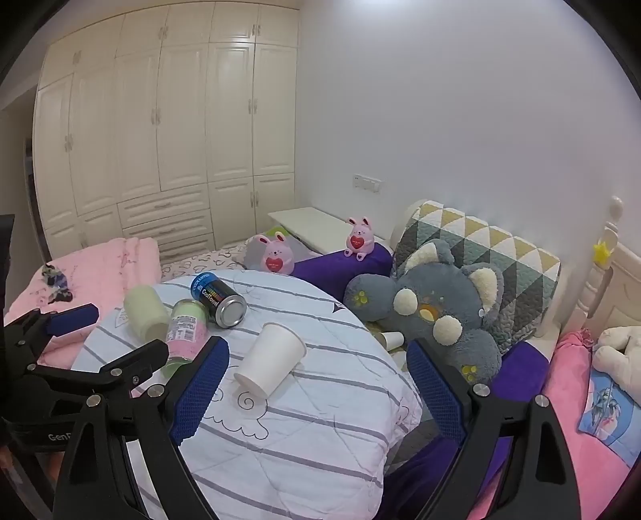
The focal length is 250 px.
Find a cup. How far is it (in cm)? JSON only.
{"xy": [277, 351], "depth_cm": 30.1}
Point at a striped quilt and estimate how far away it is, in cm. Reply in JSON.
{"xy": [303, 454], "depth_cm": 22.4}
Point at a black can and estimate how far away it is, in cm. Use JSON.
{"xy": [225, 306], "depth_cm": 38.6}
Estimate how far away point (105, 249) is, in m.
1.072
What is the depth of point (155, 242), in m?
1.382
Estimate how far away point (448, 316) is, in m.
0.670
